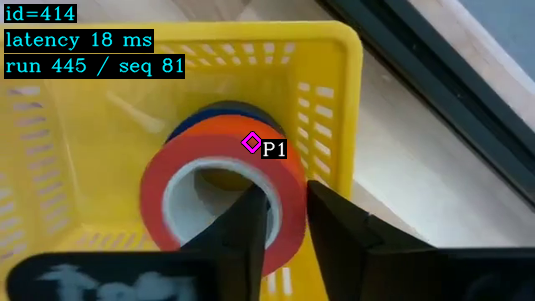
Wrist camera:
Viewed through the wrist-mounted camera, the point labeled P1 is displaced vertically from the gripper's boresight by 3 cm up.
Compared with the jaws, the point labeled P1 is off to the left.
